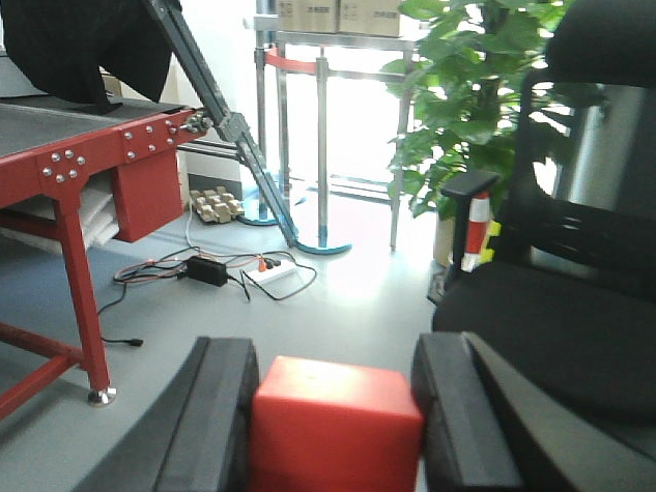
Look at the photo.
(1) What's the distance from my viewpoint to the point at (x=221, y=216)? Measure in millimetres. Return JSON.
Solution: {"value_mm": 2616}
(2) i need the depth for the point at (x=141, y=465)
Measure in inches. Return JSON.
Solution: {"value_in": 2.8}
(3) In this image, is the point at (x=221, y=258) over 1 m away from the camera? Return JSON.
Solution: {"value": true}
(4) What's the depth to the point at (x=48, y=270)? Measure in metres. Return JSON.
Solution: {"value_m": 2.184}
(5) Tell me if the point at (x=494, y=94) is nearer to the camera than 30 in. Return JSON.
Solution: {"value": false}
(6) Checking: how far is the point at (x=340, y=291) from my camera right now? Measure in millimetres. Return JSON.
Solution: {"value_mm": 2056}
